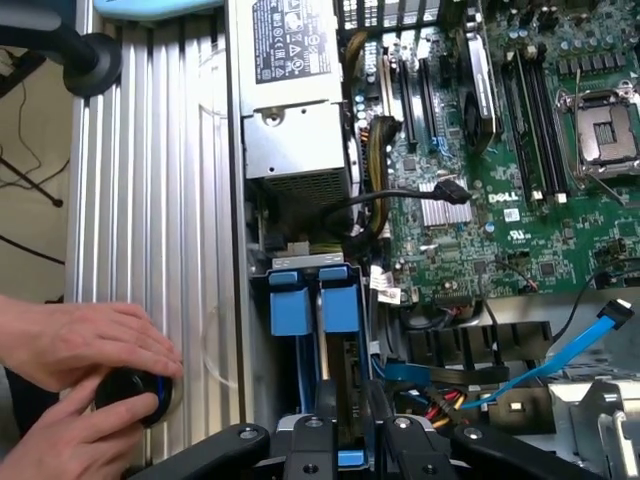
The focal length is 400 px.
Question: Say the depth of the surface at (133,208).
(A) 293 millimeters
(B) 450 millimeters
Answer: (B) 450 millimeters

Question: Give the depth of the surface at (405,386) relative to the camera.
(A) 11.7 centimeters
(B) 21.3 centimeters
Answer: (B) 21.3 centimeters

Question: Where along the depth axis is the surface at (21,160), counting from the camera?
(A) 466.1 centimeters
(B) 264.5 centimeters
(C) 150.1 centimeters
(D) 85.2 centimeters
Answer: (C) 150.1 centimeters

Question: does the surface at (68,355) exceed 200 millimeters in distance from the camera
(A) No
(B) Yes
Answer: (B) Yes

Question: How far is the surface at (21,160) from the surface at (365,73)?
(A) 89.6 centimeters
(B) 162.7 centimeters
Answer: (B) 162.7 centimeters

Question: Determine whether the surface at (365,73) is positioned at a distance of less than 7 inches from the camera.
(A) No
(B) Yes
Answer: (A) No

